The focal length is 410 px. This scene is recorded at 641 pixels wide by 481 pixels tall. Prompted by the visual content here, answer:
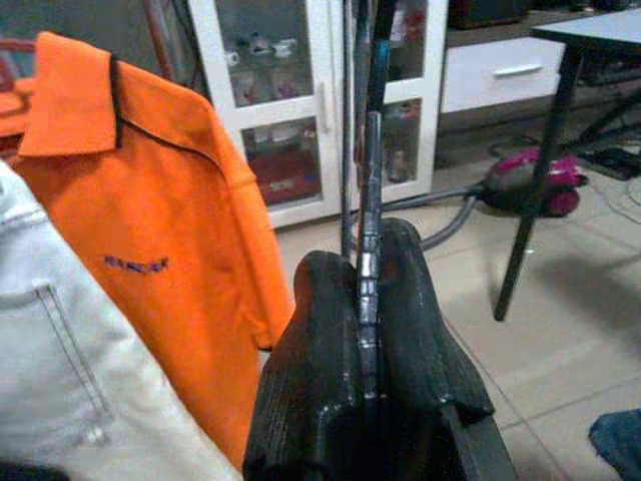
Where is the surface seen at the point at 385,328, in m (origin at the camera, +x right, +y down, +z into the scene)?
(0.010, 0.015, 0.069)

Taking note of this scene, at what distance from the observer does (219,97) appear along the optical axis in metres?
1.04

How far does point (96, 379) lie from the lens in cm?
28.2

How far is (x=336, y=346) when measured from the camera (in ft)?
0.21

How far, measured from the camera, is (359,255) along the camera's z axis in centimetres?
7.7

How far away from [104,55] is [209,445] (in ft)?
1.03

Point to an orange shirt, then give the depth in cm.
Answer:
[140, 230], 34.8 cm

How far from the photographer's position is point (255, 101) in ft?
3.56

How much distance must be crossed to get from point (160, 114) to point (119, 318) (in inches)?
5.95

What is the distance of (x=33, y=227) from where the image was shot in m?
0.23

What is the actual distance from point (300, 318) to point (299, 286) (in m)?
0.01

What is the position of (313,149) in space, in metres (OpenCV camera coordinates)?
(-0.029, -0.265, 1.197)

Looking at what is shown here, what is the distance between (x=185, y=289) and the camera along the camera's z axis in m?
0.38

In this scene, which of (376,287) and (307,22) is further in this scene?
(307,22)

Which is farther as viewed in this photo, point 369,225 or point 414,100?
point 414,100

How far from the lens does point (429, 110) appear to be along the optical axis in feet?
4.01

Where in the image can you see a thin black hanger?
[368,201]

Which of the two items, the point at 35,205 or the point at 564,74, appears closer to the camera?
the point at 35,205

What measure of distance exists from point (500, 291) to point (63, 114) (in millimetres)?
1047
